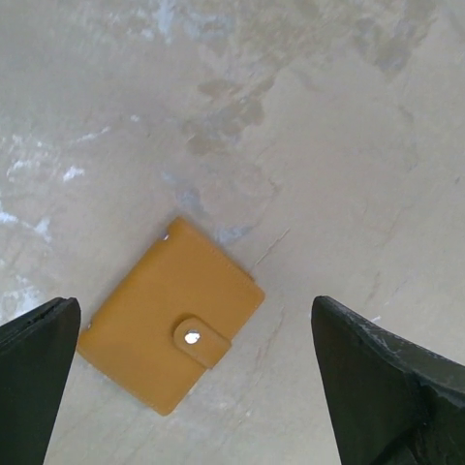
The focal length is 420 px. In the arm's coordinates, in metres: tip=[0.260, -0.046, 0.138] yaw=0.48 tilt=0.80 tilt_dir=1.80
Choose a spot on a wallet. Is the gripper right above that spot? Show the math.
Wallet: at (197, 320)
Going straight down, the gripper lands at: (155, 266)
Error right in the image ≈ 0.026 m
Error up in the image ≈ -0.034 m
Image right, in the arm's axes = (cos(yaw), sin(yaw)) = (cos(0.48), sin(0.48)) = (0.887, 0.462)
Image up, in the arm's axes = (-sin(yaw), cos(yaw)) = (-0.462, 0.887)
Move = error right × image right + error up × image up = 0.026 × (0.887, 0.462) + (-0.034) × (-0.462, 0.887) = (0.039, -0.018) m
Target = tip + move = (0.260, -0.046) + (0.039, -0.018) = (0.299, -0.064) m
Distance to move = √(0.039² + (-0.018)²) = 0.043 m
Lined up (within 0.02 m)? 0.043 ≥ 0.02, so no
